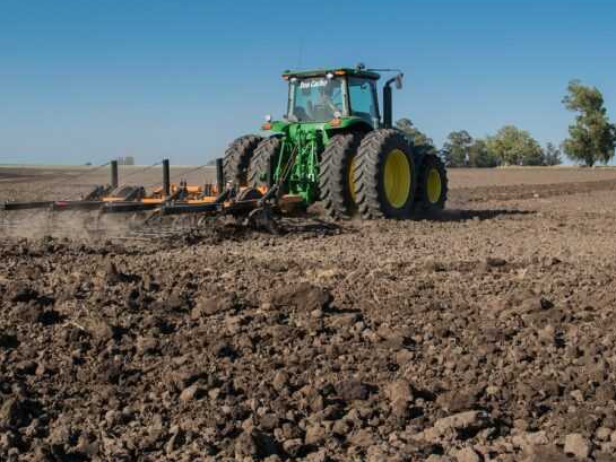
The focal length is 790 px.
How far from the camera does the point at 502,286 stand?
246 inches

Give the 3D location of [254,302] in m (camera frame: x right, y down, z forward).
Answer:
(-0.38, 0.51, 5.62)

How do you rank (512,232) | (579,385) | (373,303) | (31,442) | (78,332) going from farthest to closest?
1. (512,232)
2. (373,303)
3. (78,332)
4. (579,385)
5. (31,442)

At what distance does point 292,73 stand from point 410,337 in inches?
301

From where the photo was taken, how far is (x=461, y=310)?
544 cm

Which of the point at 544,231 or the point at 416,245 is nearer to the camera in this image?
the point at 416,245

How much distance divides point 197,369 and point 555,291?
10.3ft

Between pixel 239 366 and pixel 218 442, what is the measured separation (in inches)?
35.0

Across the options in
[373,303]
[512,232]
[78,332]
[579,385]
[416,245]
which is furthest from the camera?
[512,232]

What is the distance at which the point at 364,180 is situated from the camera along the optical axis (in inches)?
414

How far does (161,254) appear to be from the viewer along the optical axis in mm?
8008

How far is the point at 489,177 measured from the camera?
116ft

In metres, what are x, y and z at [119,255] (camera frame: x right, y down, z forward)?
(-1.85, 0.24, 7.81)

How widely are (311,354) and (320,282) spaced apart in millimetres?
2072

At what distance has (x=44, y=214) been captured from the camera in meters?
9.64

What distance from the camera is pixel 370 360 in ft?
14.2

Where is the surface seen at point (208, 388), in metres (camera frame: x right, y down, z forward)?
(-0.49, 0.77, 3.89)

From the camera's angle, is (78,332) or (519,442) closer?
(519,442)

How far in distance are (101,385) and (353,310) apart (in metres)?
2.04

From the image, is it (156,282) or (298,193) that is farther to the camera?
(298,193)

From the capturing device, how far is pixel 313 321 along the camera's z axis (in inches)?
201

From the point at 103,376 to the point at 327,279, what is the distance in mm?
2848

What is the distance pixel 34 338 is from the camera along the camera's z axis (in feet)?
15.4
